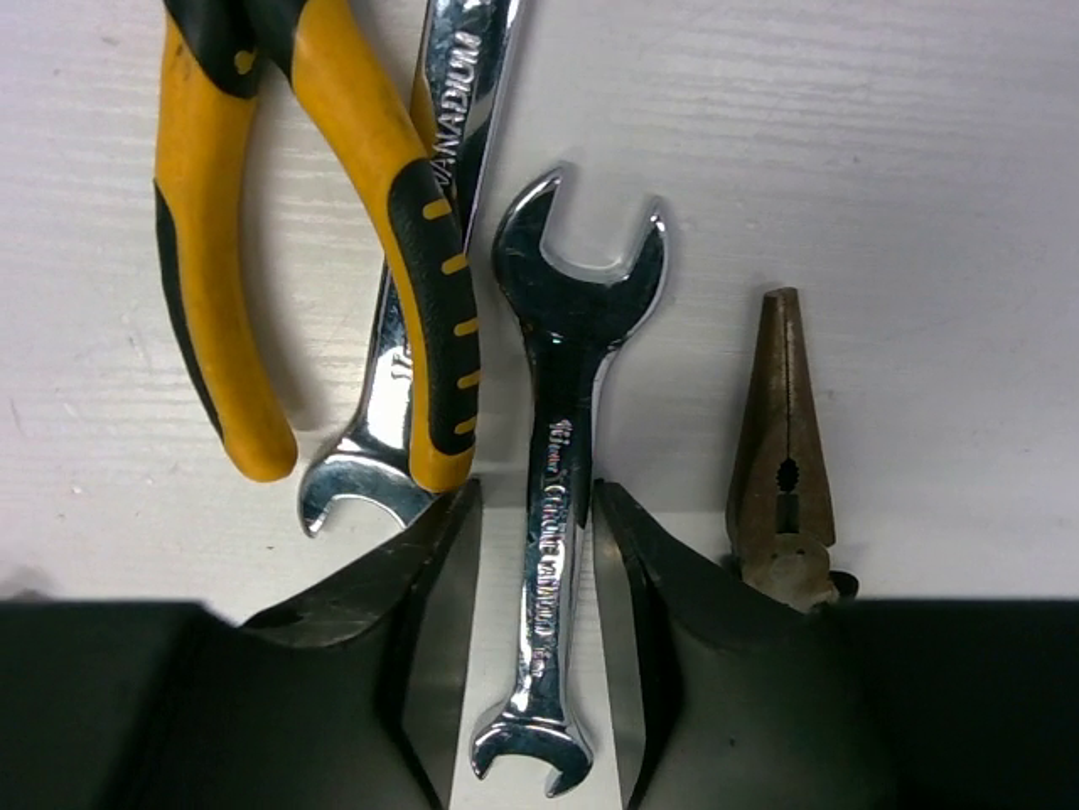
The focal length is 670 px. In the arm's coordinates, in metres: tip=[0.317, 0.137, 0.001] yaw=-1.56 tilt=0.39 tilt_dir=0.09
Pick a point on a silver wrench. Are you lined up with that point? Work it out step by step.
Silver wrench: pixel (553, 490)
Going straight down, the gripper lands at: (533, 495)
Error right in the image ≈ 0.005 m
Error up in the image ≈ 0.006 m
Image right, in the arm's axes = (cos(yaw), sin(yaw)) = (cos(-1.56), sin(-1.56)) = (0.011, -1.000)
Image up, in the arm's axes = (-sin(yaw), cos(yaw)) = (1.000, 0.011)
Move = error right × image right + error up × image up = 0.005 × (0.011, -1.000) + 0.006 × (1.000, 0.011) = (0.006, -0.005) m
New position = tip + move = (0.317, 0.137) + (0.006, -0.005) = (0.323, 0.132) m
Length of the move = √(0.006² + (-0.005)²) = 0.008 m
Lined up (within 0.02 m)? 0.008 < 0.02, so yes
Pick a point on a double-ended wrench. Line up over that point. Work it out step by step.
Double-ended wrench: pixel (565, 388)
Going straight down, the gripper lands at: (533, 495)
Error right in the image ≈ 0.007 m
Error up in the image ≈ 0.029 m
Image right, in the arm's axes = (cos(yaw), sin(yaw)) = (cos(-1.56), sin(-1.56)) = (0.011, -1.000)
Image up, in the arm's axes = (-sin(yaw), cos(yaw)) = (1.000, 0.011)
Move = error right × image right + error up × image up = 0.007 × (0.011, -1.000) + 0.029 × (1.000, 0.011) = (0.029, -0.007) m
New position = tip + move = (0.317, 0.137) + (0.029, -0.007) = (0.346, 0.130) m
Length of the move = √(0.029² + (-0.007)²) = 0.030 m
Already lined up (within 0.02 m)? 0.030 ≥ 0.02, so no
